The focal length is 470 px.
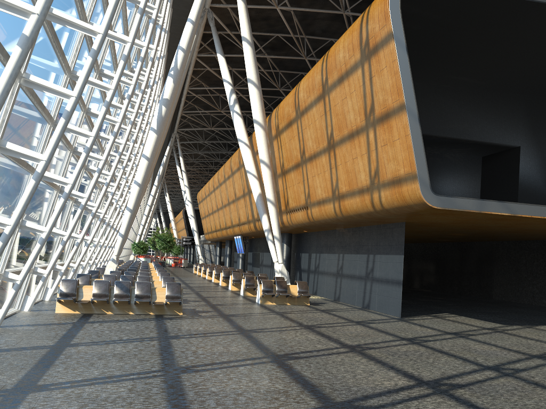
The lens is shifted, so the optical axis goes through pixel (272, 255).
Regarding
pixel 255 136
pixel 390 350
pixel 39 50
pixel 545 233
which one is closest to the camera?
pixel 39 50

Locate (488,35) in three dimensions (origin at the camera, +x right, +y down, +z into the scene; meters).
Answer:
(6.17, -6.30, 13.44)

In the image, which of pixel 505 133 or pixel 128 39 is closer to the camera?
pixel 128 39

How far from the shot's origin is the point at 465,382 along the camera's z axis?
700 centimetres

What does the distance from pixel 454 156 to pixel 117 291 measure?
15.2 meters

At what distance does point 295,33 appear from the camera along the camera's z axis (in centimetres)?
3330

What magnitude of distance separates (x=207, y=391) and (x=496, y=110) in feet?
56.7

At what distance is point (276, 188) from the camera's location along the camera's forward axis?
21.5 meters

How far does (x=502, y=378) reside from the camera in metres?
7.34

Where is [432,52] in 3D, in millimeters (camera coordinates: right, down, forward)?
(4939, -6307, 14586)

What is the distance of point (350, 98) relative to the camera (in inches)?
516

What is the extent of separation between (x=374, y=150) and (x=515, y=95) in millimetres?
9892

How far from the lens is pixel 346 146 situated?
1388 cm

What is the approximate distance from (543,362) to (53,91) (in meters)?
9.79

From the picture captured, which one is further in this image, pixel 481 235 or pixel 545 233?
pixel 481 235

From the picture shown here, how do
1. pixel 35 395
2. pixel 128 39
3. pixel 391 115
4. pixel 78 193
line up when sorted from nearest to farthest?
1. pixel 35 395
2. pixel 128 39
3. pixel 391 115
4. pixel 78 193

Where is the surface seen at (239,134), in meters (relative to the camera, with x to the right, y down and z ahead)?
(-1.67, -6.06, 23.52)

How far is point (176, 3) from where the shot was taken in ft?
76.6

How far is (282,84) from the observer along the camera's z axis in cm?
4384

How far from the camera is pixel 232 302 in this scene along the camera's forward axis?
1696cm

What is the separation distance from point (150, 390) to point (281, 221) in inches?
646

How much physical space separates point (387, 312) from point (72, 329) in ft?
32.4

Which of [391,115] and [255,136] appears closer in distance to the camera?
[391,115]
